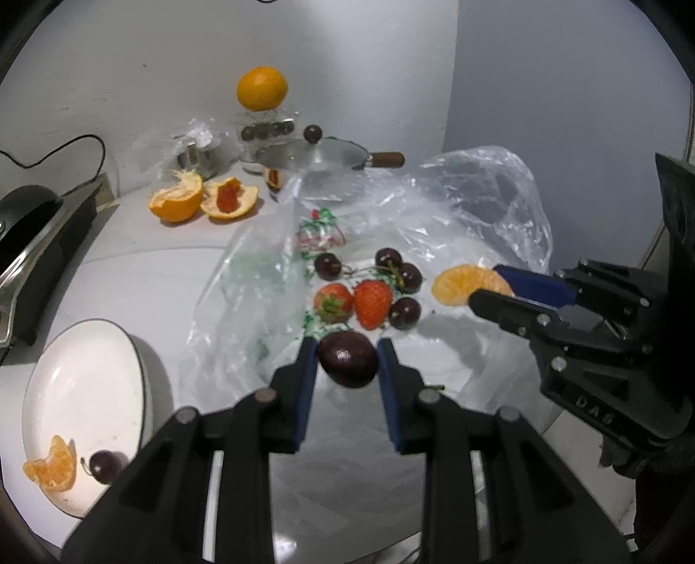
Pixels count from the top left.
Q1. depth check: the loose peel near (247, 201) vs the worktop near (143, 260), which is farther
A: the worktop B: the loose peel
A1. B

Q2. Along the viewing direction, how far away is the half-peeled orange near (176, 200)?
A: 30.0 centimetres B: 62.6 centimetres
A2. A

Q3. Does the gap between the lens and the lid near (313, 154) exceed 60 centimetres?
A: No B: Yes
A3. A

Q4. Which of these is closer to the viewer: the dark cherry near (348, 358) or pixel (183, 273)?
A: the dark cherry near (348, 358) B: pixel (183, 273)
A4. A

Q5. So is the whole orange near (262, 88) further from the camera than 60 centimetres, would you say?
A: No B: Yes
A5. A

